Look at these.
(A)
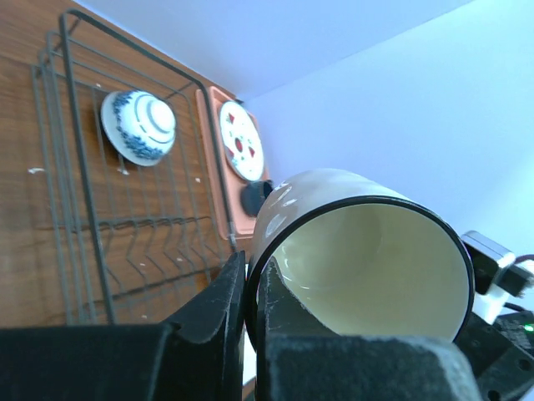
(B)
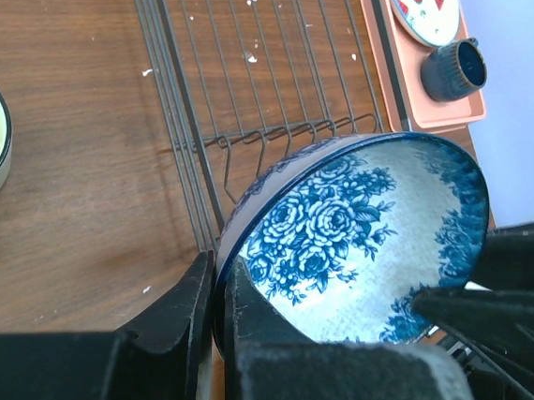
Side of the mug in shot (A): right.
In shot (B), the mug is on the right.
